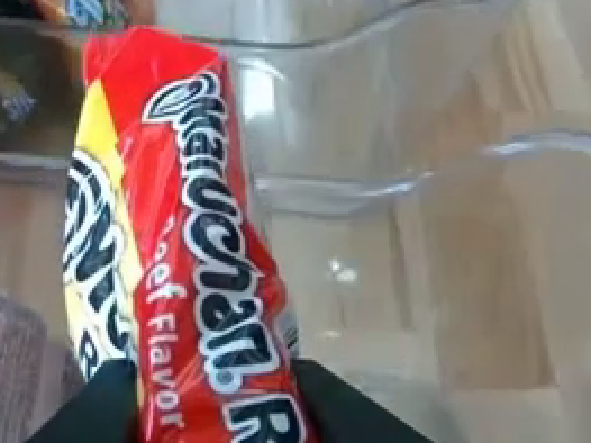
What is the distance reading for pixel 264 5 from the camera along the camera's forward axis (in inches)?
13.34

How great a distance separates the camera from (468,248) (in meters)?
0.279

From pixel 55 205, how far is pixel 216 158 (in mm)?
175

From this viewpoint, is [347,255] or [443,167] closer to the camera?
[347,255]

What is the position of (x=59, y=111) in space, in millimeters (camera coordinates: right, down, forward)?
(-89, -42, 268)

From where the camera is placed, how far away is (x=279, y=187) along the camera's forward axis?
0.281 m

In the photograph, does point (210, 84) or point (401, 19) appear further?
point (401, 19)

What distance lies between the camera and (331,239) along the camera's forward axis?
0.272 metres

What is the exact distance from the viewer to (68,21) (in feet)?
0.755

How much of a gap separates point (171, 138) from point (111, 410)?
0.043 meters

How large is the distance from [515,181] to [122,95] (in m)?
0.211

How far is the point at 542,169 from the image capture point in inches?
12.05

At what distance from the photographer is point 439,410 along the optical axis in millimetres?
240

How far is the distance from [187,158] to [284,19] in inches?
9.67

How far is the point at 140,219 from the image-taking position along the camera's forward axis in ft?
0.336

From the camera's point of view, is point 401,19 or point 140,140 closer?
point 140,140

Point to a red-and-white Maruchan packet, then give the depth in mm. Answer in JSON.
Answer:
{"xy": [180, 315], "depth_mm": 88}

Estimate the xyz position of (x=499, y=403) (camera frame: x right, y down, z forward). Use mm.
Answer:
(64, 59, 245)
